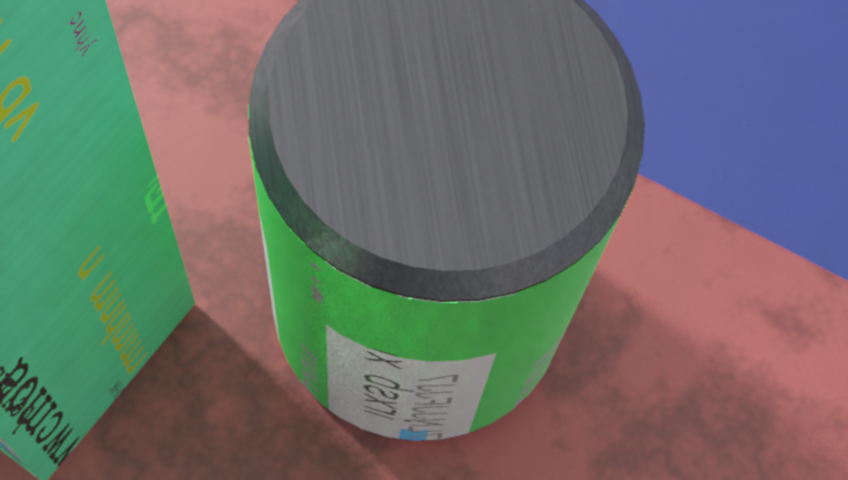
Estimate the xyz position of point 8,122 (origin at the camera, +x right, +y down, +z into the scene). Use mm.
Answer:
(-65, -18, 211)

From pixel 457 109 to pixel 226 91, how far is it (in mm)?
137

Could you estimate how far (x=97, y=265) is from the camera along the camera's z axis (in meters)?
0.275

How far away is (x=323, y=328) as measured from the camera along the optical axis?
277mm

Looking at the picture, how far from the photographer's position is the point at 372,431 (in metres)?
0.331

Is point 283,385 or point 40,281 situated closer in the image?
point 40,281

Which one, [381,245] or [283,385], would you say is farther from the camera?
[283,385]

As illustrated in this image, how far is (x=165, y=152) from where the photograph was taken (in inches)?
14.28

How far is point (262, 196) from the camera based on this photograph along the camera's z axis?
253 millimetres

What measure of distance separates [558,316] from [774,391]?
0.097 m

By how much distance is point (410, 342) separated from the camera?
0.859ft

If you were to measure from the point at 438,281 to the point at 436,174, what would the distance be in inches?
0.79

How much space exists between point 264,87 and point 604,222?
6.7 cm

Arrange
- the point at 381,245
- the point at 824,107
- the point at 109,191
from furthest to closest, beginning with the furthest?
the point at 824,107, the point at 109,191, the point at 381,245

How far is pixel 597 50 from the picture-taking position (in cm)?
25.5

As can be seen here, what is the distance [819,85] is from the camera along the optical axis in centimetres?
129.9

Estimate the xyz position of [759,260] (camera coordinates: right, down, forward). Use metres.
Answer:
(0.089, 0.005, 0.360)

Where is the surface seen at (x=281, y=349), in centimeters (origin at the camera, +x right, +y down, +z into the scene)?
(-3.6, 2.8, 34.4)

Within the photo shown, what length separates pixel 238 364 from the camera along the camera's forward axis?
34.1 centimetres

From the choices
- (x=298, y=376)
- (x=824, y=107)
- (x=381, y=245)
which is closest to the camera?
(x=381, y=245)

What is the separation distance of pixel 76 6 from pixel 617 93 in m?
0.100
